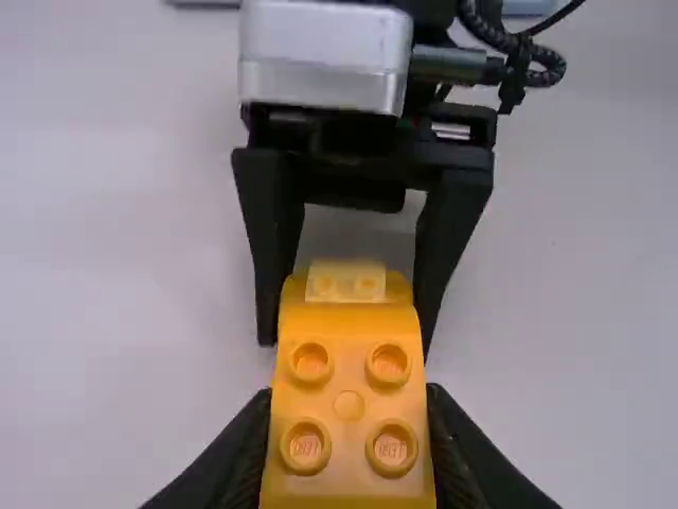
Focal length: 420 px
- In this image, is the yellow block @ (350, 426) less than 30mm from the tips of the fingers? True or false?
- True
